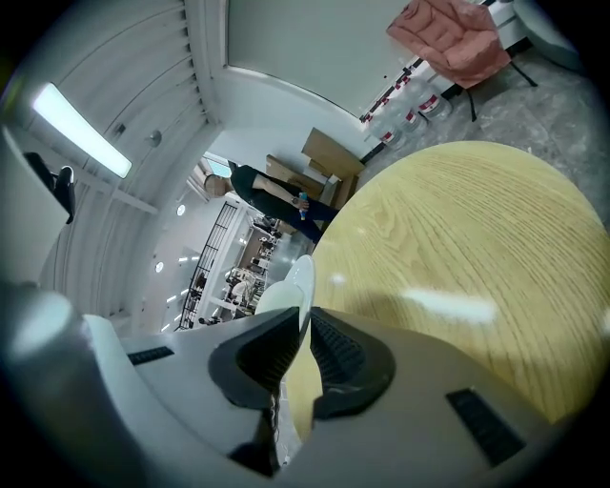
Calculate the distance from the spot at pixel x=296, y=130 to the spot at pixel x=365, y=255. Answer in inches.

90.8 in

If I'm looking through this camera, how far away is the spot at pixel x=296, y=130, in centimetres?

183.1 cm

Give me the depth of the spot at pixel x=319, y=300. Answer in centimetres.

30.5 cm

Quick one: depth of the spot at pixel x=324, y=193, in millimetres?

2554 mm

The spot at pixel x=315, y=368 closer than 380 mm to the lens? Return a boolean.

true

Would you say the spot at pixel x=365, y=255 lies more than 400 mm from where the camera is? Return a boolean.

false

